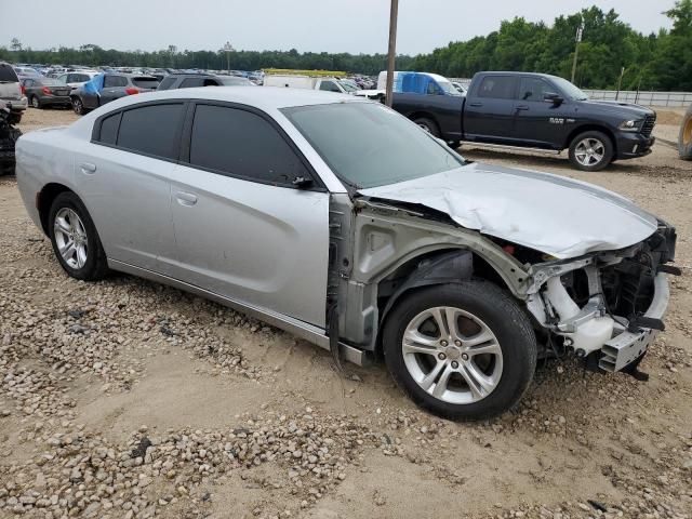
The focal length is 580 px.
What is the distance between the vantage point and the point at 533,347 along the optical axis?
9.11 feet

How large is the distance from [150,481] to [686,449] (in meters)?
2.59

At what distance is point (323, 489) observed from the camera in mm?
2590

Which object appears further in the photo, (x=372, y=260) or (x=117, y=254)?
(x=117, y=254)

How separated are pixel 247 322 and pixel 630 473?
254 cm

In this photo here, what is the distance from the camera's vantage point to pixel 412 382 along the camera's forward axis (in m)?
3.12

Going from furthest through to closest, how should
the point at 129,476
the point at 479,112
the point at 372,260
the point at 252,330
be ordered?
the point at 479,112 > the point at 252,330 > the point at 372,260 > the point at 129,476

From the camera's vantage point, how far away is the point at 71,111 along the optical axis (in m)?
23.5

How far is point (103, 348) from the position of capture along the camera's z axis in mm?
3785

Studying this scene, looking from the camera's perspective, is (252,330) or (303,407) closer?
(303,407)

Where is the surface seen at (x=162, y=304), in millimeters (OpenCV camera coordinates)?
(-1413, 346, 4488)

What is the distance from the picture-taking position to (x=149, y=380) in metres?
3.46

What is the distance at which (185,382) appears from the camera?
3439 millimetres

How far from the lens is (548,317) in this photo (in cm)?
278

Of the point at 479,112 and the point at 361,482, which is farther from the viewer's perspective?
the point at 479,112

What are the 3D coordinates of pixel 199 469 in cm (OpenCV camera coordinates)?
(-68, 97, 269)

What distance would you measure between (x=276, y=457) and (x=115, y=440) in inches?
32.1

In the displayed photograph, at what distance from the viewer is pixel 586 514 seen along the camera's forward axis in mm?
2473

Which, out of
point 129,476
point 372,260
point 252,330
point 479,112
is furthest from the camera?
point 479,112

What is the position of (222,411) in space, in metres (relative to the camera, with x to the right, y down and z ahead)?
(-0.67, 0.82, 3.15)

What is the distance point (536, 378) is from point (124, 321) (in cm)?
282

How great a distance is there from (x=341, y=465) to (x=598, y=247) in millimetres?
1614

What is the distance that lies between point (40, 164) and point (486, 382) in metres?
3.94
